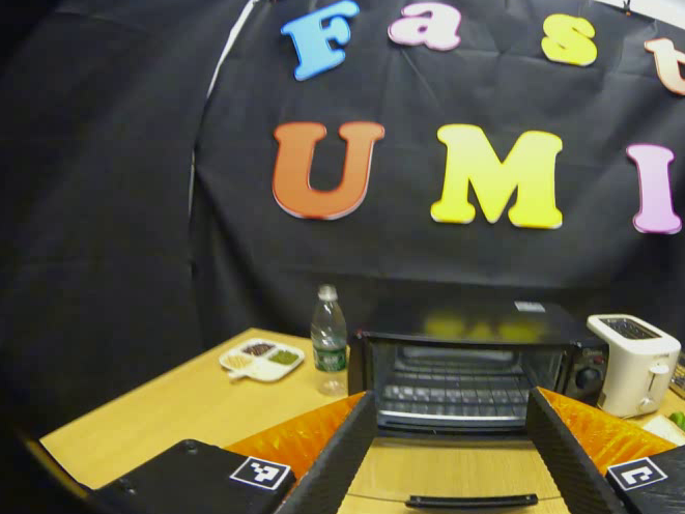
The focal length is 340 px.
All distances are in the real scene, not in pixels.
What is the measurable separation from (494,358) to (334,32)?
1103 mm

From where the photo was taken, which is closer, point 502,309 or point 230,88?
point 502,309

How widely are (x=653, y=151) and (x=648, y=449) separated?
0.975m

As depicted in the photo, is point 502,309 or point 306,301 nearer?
point 502,309

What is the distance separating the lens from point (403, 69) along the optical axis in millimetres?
799

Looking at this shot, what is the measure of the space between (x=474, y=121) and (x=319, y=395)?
813 mm

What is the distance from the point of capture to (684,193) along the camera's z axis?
525 mm

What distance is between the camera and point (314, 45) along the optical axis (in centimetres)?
84.4

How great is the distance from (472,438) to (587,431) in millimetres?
350

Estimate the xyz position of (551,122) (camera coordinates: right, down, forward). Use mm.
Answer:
(529, -423, 689)

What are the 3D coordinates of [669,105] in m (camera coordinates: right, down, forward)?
(0.908, -0.547, 0.514)

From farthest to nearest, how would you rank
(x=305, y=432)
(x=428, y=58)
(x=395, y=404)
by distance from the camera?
(x=428, y=58)
(x=395, y=404)
(x=305, y=432)

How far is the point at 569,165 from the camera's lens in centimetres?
67.4

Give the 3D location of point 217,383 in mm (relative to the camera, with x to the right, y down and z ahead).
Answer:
(-253, 255, 547)

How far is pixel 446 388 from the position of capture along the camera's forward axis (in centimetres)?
46.9

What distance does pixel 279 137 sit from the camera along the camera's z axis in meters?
0.874

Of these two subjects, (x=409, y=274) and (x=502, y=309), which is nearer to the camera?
(x=502, y=309)

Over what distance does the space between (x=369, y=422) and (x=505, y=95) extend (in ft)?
3.081

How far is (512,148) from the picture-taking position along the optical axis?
73.4 centimetres

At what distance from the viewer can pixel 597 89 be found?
0.627 meters

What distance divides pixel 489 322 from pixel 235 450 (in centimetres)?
39.2

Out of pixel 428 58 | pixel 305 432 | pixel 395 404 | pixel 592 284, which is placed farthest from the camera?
pixel 428 58

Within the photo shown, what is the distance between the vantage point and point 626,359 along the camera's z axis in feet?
1.056
